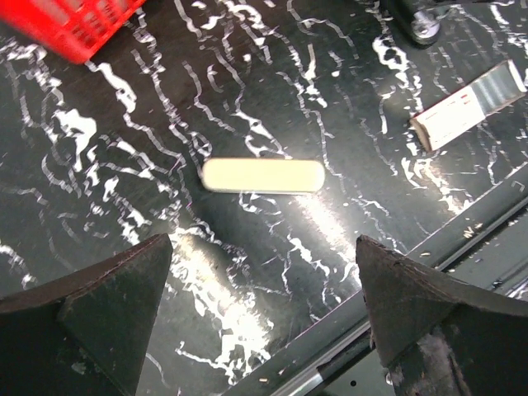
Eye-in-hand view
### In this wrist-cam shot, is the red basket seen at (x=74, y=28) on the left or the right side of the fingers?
left

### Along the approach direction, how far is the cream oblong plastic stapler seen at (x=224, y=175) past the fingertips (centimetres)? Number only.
11.2

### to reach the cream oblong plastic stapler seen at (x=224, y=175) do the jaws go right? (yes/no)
No.

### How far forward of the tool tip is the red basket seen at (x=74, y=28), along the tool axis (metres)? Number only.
0.174

